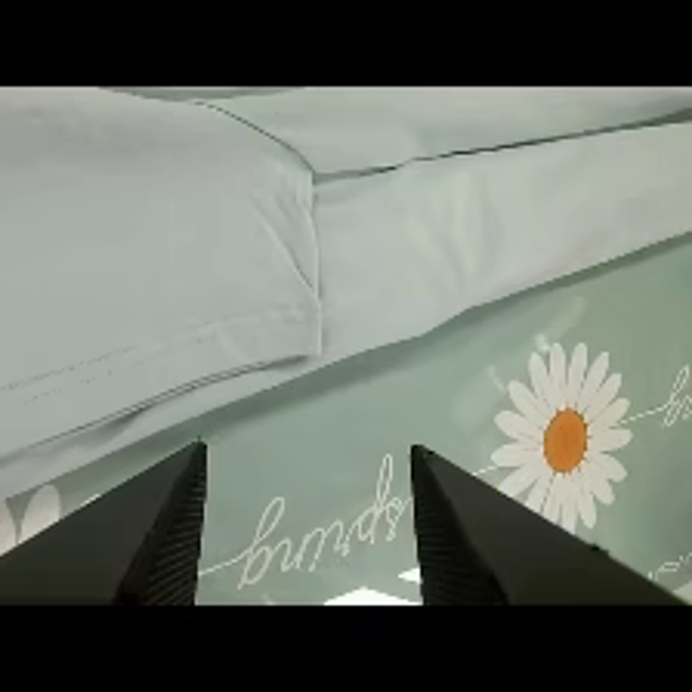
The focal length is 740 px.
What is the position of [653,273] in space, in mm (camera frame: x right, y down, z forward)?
(213, -55, 477)

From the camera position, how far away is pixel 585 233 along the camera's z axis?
17.33 inches

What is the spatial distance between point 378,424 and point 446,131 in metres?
0.156

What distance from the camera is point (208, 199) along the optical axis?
32.1cm

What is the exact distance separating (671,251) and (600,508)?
0.174m

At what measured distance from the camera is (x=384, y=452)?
37.9 cm

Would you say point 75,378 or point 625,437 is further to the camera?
point 625,437

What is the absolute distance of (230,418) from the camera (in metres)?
0.334

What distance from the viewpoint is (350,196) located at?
0.357 metres

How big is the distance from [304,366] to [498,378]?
12.5 cm

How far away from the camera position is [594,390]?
45.7 cm

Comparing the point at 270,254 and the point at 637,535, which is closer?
the point at 270,254

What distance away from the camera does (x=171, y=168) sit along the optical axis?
31.2cm

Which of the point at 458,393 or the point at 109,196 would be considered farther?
the point at 458,393

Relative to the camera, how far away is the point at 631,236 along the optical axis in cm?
46.0

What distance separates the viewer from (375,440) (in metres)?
0.375

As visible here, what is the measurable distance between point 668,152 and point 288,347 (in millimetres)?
293

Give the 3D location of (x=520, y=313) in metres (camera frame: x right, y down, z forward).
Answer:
(0.112, -0.025, 0.420)

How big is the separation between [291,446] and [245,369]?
4.5cm

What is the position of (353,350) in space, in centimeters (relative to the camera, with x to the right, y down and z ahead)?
(1.5, -0.4, 36.5)

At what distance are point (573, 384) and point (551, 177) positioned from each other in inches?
4.84
